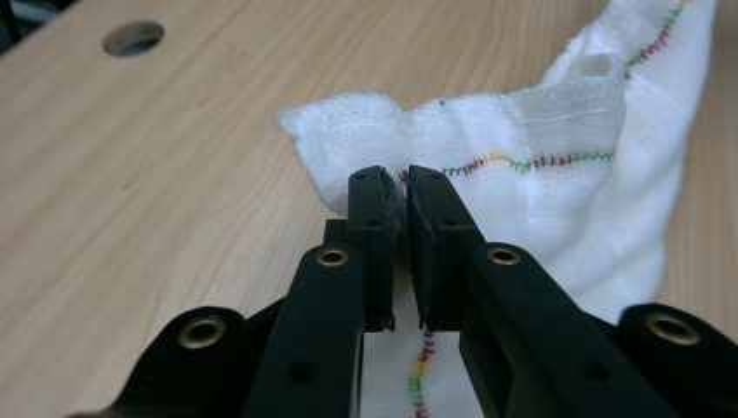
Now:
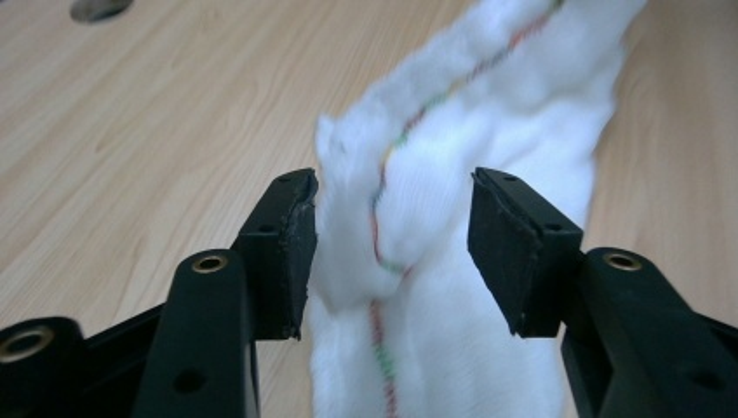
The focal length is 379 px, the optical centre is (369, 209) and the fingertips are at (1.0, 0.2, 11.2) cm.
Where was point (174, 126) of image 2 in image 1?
[200, 166]
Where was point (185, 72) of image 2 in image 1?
[211, 111]
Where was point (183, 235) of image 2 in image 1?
[205, 281]
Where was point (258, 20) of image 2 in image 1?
[283, 60]
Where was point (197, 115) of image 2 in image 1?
[222, 157]
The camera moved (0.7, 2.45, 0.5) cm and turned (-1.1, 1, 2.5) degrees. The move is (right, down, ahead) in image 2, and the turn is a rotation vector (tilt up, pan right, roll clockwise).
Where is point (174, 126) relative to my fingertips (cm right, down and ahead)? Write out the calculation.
In image 1: (200, 166)
Lens distortion: small
Corrected for the turn = (200, 166) rotated by (1.1, -1, -2.5) degrees = (190, 166)
Shift in y = 166 - 126 = 40 px
Pixels from centre = 166 - 209 = -43 px
Depth = (focal length * move down - pixels from centre * move ahead) / shift = (379 * 2.45 - (-43) * 0.5) / 40 = (928.55 - (-21.5)) / 40 = 950.05 / 40 = 23.8 cm
Right of the camera = (x - centre x) * depth / focal length = (174 - 369) * 23.8 / 379 = -12.2 cm
Down from the camera = (y - centre y) * depth / focal length = (126 - 209) * 23.8 / 379 = -5.2 cm
Offset = (right, down, depth) - fingertips = (-12.2, -5.2, 23.8) - (1.0, 0.2, 11.2) = (-13.2, -5.4, 12.6) cm
Would closing now pinch that exact spot? no
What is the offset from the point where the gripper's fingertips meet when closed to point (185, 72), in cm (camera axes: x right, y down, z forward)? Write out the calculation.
In image 1: (211, 111)
Lens distortion: small
Corrected for the turn = (211, 111) rotated by (1.1, -1, -2.5) degrees = (198, 110)
Shift in y = 110 - 72 = 38 px
Pixels from centre = 110 - 209 = -99 px
Depth = (focal length * move down - pixels from centre * move ahead) / shift = (379 * 2.45 - (-99) * 0.5) / 38 = (928.55 - (-49.5)) / 38 = 978.05 / 38 = 25.7 cm
Right of the camera ~ -12.6 cm
Down from the camera ~ -9.4 cm
Offset = (right, down, depth) - fingertips = (-12.6, -9.4, 25.7) - (1.0, 0.2, 11.2) = (-13.6, -9.6, 14.5) cm
Would closing now pinch that exact spot? no
